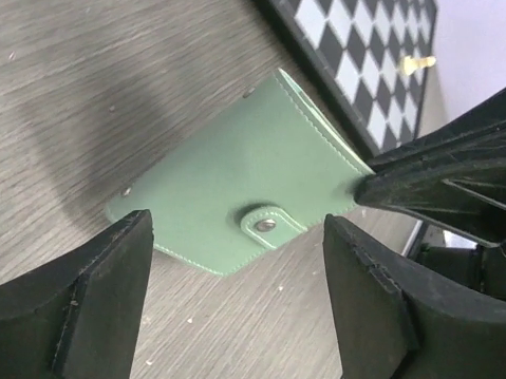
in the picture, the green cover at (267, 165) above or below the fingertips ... Above.
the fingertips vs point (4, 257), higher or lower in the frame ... Higher.
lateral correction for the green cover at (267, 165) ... Right.
